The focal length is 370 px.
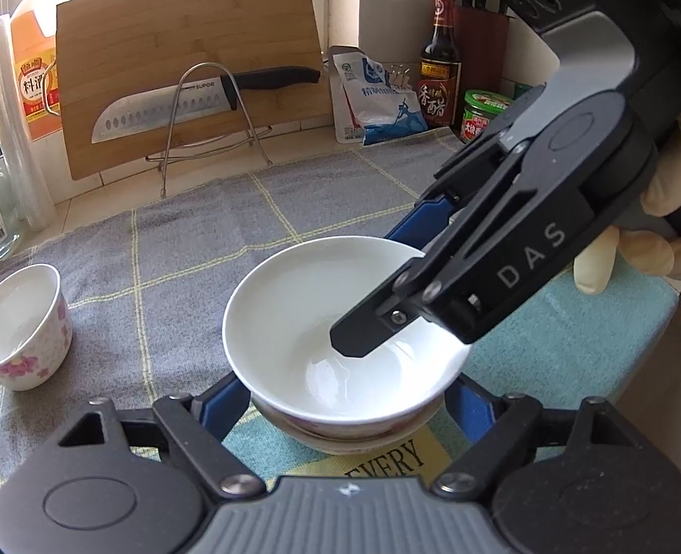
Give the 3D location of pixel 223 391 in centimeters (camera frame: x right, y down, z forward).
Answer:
(-4.1, 4.0, 12.0)

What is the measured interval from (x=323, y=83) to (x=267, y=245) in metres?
0.271

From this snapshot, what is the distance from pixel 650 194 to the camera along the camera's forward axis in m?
0.096

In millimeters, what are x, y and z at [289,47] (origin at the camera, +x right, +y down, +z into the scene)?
(-70, -309, 425)

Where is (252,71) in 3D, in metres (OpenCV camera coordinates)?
(-0.112, -0.259, 0.402)

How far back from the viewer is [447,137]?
539 mm

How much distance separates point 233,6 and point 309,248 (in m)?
0.407

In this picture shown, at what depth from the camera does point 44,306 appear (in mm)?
239

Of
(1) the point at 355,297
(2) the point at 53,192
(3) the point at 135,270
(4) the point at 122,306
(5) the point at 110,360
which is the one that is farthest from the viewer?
(2) the point at 53,192

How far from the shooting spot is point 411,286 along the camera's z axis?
0.113m

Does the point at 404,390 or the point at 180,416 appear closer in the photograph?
the point at 180,416

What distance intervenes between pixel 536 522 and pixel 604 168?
7.8 cm

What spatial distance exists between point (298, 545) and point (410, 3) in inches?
27.92

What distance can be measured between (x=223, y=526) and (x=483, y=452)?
5.3 centimetres

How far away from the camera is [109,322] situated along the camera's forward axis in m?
0.258

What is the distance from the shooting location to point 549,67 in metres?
0.474

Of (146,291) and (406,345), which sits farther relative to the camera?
(146,291)

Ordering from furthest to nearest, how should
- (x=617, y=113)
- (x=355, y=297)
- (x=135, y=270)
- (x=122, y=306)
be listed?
(x=135, y=270) > (x=122, y=306) > (x=355, y=297) > (x=617, y=113)

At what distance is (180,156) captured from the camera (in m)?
0.485

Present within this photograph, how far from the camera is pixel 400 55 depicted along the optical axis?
0.569 metres

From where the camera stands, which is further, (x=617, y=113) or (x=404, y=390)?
(x=404, y=390)

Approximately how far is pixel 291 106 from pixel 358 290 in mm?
355

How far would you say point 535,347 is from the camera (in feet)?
0.793
